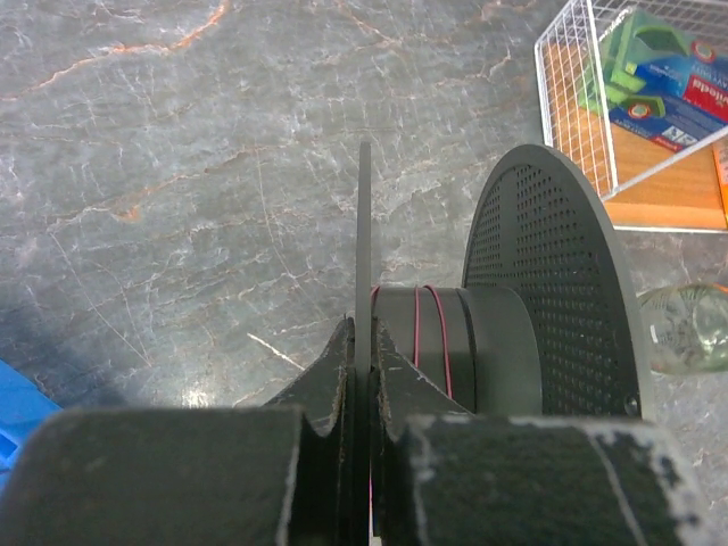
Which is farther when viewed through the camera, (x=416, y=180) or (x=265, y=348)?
(x=416, y=180)

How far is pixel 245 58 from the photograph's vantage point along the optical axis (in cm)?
39.9

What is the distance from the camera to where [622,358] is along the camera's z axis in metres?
0.116

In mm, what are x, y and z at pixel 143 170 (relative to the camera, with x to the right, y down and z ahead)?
(-186, -85, 362)

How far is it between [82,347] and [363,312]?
309 millimetres

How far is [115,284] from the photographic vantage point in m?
0.340

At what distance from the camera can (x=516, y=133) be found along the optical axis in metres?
0.437

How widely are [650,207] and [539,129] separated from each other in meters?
0.133

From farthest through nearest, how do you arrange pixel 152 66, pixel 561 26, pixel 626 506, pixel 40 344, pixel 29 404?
1. pixel 561 26
2. pixel 152 66
3. pixel 40 344
4. pixel 29 404
5. pixel 626 506

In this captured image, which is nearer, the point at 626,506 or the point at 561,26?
the point at 626,506

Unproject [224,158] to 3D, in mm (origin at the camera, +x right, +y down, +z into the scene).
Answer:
(-124, -98, 377)

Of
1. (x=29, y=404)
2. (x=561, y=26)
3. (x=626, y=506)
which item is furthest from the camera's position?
(x=561, y=26)

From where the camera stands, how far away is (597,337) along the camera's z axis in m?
0.127

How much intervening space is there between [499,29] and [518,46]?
1.02 inches

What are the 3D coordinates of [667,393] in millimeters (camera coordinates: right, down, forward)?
(276, 111, 412)

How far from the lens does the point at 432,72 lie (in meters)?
0.433

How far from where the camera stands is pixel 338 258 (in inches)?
14.87

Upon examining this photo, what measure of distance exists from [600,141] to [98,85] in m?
0.460

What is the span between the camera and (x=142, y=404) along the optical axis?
32.7cm

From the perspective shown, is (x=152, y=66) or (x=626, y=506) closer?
(x=626, y=506)

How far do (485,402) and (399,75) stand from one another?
353 mm

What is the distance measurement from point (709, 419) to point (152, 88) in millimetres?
585

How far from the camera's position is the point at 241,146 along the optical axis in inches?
15.01
